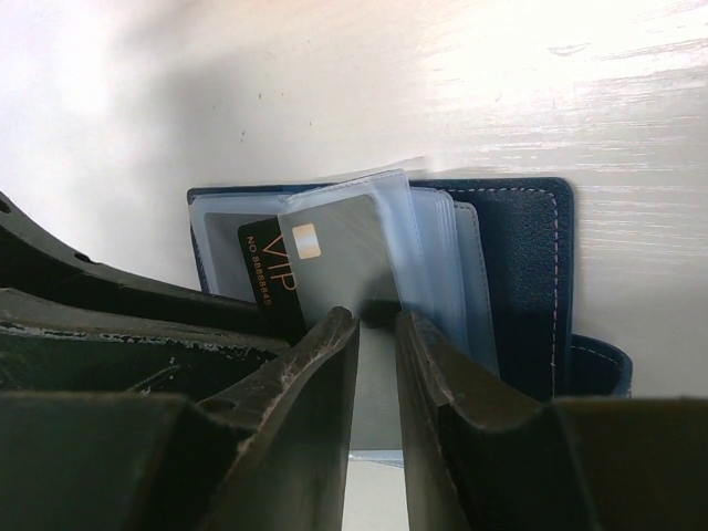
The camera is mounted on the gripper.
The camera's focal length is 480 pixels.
- Depth-wise, the raised sleeve at column 363, row 221 or the point at column 514, row 79: which comes first?
- the point at column 514, row 79
- Which is further into the scene, the point at column 208, row 28 or the point at column 574, row 361?
- the point at column 208, row 28
- Depth reading at the point at column 490, row 110?
- 11.7 cm
- How far back from the lens is the point at column 174, row 355?
- 13.6 cm
- Distance of the point at column 490, row 110 relative to the raised sleeve at column 363, row 221?
- 4.8 cm
- What's farther from the viewpoint: the point at column 363, row 137 or the point at column 207, row 261?
- the point at column 207, row 261
- how far the point at column 208, row 28 from the point at column 363, row 137
- 7.8 cm
